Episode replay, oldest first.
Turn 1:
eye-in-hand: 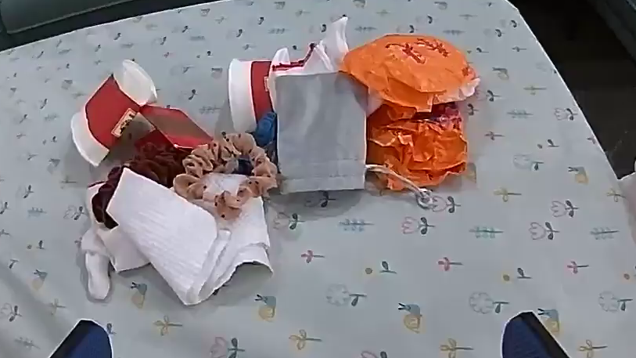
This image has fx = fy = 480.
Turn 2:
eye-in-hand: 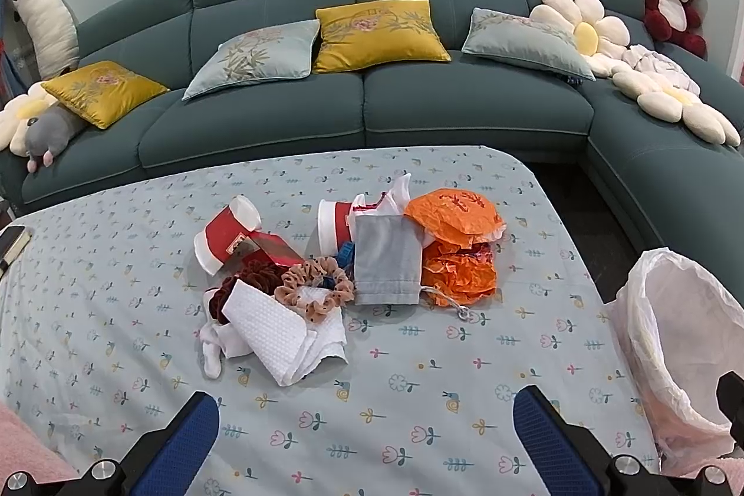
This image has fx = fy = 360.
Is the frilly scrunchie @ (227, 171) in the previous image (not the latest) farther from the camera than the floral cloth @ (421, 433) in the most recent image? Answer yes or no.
Yes.
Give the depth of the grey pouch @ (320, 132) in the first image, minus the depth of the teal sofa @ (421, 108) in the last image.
-507 mm.
